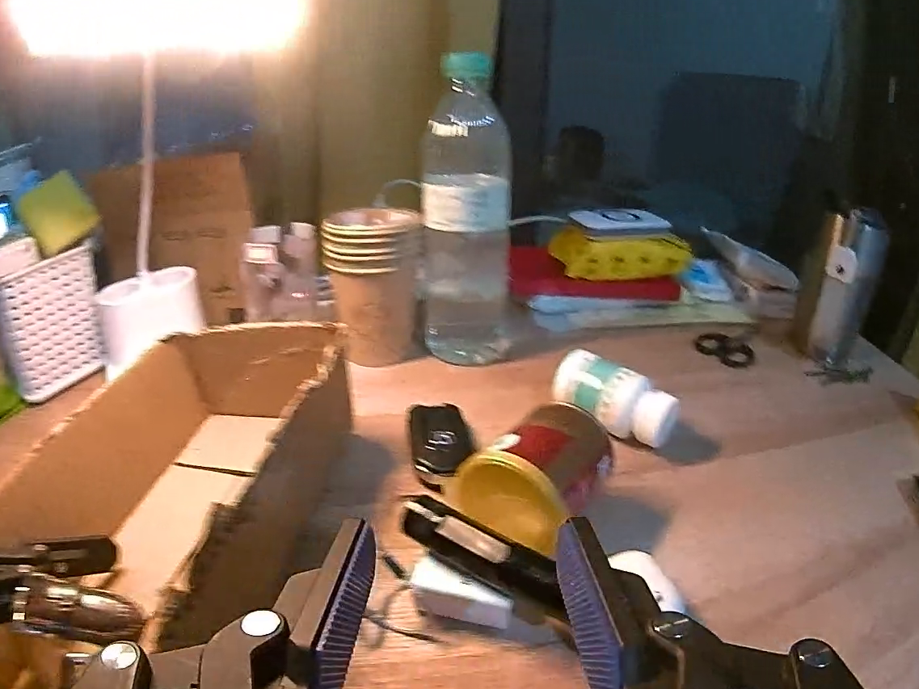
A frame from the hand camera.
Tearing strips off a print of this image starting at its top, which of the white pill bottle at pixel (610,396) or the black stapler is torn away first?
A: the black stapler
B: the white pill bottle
B
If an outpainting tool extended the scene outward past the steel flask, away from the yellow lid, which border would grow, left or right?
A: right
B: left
A
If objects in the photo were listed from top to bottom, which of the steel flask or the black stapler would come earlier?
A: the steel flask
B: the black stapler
A
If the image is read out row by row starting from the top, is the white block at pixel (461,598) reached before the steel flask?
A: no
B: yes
A
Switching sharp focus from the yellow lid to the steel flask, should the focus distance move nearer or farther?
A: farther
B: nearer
A
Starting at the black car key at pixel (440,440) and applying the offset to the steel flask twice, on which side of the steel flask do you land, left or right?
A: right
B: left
A
